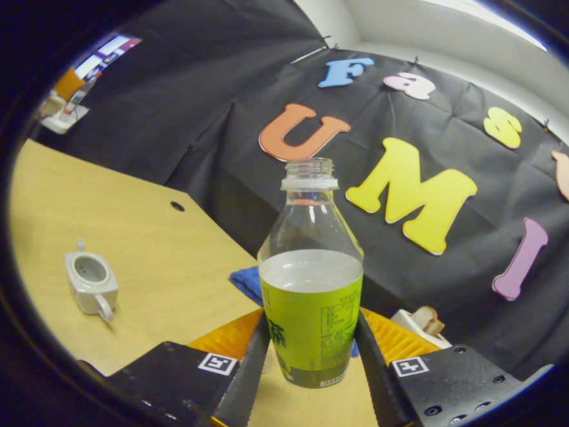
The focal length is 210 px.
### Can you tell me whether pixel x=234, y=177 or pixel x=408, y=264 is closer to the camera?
pixel x=408, y=264

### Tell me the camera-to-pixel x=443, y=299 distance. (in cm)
40.8 centimeters

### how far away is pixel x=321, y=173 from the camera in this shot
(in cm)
11.0 centimeters

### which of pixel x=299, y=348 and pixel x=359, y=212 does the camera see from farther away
pixel x=359, y=212

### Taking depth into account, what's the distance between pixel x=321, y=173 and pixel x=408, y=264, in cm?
53.0 centimeters

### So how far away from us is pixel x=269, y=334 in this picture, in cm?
12.0 centimeters

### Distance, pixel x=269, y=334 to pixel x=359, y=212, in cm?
55.0 centimeters

